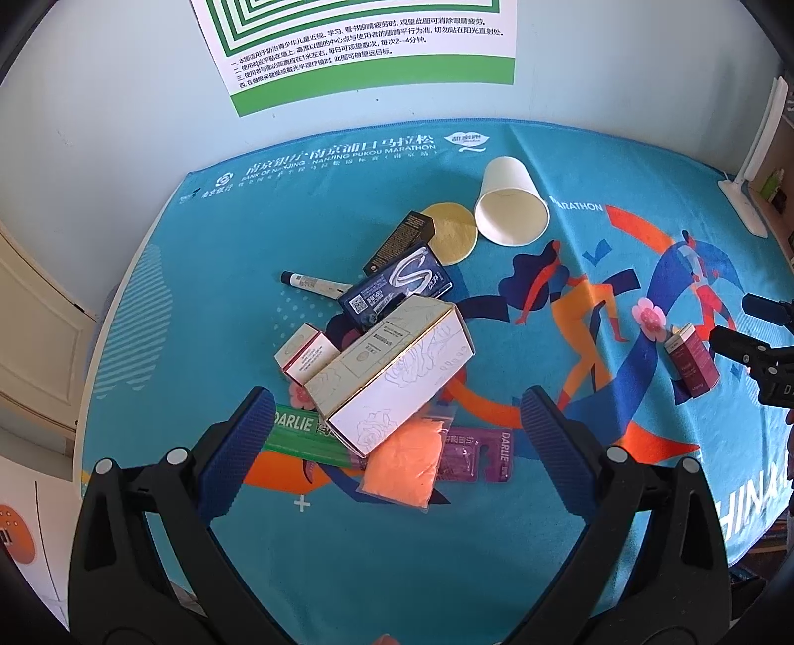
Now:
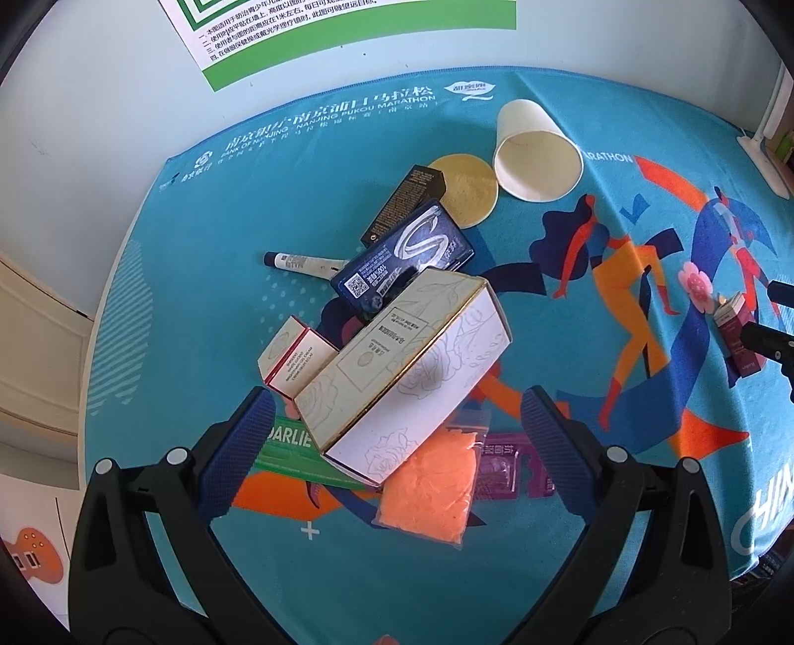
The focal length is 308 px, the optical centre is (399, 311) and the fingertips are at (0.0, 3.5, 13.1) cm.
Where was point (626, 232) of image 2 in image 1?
[584, 273]
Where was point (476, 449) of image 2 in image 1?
[442, 433]
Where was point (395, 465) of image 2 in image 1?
[379, 440]
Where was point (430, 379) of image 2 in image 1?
[408, 373]
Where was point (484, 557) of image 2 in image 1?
[450, 530]
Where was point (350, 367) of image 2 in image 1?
[350, 362]
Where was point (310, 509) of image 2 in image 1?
[304, 484]
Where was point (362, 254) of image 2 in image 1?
[363, 281]
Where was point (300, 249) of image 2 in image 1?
[312, 272]
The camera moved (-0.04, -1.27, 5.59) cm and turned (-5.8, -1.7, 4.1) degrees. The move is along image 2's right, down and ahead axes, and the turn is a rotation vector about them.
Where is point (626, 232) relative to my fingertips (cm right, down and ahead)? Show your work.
In image 1: (584, 273)
Lens distortion: too large to triangulate
Depth ≈ 19.4 cm
Right of the camera ≈ 18.5 cm
Down from the camera ≈ -6.4 cm
Offset = (right, down, depth) − fingertips = (18.5, -6.4, 19.4) − (0.0, 3.5, 13.1) = (18.5, -9.9, 6.3) cm
Would the fingertips close on that exact spot? no
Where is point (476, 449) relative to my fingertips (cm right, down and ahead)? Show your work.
In image 1: (442, 433)
Lens distortion: small
Without the rotation = (442, 433) rotated by (5.8, 1.7, -4.1) degrees = (457, 395)
Disparity in y = 395 − 449 = -54 px
Pixels from centre = 395 − 311 = 84 px
Depth = (focal length × move down − pixels from centre × move ahead) / disparity = (308 × (-1.27) − 84 × 5.59) / (-54) = (-391.16 − 469.56) / (-54) = -860.72 / (-54) = 15.9 cm
Right of the camera ≈ 4.4 cm
Down from the camera ≈ 7.8 cm
Offset = (right, down, depth) − fingertips = (4.4, 7.8, 15.9) − (0.0, 3.5, 13.1) = (4.4, 4.3, 2.8) cm
Would the fingertips close on that exact spot? no
